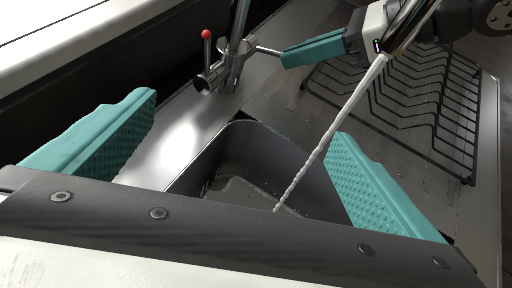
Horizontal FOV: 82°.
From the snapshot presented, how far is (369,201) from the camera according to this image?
13.1cm

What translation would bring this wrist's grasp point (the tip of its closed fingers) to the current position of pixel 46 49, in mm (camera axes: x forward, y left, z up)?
(68, 172, 71)

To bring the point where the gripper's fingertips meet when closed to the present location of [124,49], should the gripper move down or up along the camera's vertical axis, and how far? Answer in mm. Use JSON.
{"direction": "up", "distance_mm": 102}

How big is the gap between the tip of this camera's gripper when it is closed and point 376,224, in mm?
94

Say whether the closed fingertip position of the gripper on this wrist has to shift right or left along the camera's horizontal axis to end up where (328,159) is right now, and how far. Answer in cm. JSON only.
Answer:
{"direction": "right", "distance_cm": 5.3}

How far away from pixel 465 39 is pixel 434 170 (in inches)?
20.95

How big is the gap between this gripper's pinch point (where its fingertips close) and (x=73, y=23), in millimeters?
215

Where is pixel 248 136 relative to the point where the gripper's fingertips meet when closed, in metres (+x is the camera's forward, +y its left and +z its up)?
(0.293, 0.005, 0.003)

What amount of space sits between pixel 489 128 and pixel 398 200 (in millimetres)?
608

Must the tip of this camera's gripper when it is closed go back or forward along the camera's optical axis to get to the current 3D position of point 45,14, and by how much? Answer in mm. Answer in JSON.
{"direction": "forward", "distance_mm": 91}

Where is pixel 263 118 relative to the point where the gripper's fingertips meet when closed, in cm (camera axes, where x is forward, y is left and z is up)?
(27.1, -1.8, 3.0)

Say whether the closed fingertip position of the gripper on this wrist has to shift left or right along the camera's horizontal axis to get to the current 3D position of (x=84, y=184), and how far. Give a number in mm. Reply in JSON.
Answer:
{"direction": "left", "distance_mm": 33}

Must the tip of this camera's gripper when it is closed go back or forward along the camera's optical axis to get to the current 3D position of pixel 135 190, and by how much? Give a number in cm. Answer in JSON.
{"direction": "back", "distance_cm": 11.4}

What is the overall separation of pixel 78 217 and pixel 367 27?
14.65 inches

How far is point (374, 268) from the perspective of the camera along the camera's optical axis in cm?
6.8

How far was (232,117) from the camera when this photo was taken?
44.4 cm

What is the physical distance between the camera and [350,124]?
494 mm

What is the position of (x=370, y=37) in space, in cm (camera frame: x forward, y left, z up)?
(35.5, -13.7, 12.7)

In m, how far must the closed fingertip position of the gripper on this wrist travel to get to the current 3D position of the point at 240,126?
0.272

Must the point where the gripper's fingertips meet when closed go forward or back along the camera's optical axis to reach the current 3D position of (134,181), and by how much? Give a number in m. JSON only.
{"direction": "forward", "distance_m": 0.165}
